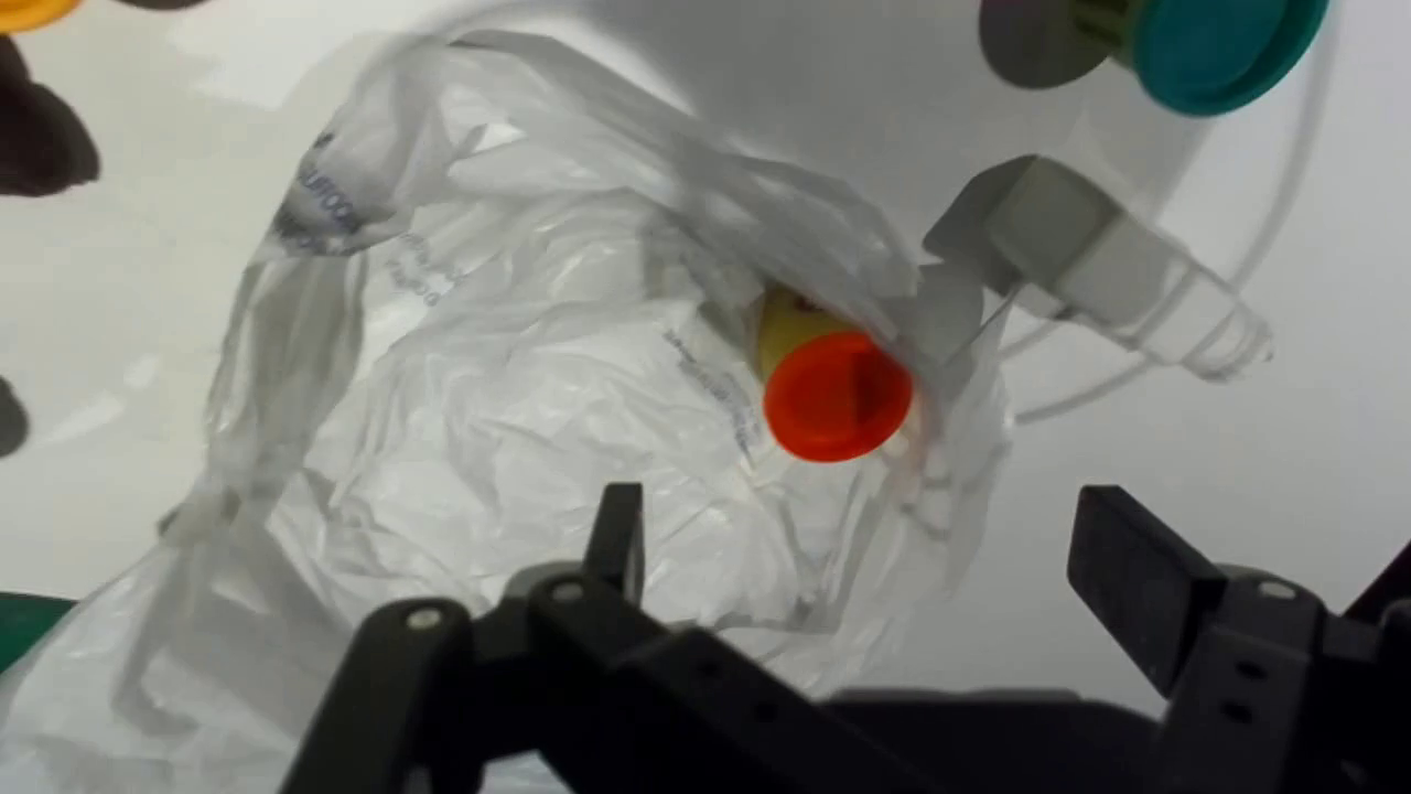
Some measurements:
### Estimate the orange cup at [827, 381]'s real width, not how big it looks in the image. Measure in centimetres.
I'd estimate 5.5 centimetres.

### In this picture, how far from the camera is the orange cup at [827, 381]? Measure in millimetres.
It's roughly 274 millimetres from the lens.

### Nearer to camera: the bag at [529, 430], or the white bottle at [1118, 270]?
The white bottle is nearer.

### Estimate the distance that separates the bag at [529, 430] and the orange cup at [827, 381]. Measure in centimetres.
About 12.2 centimetres apart.

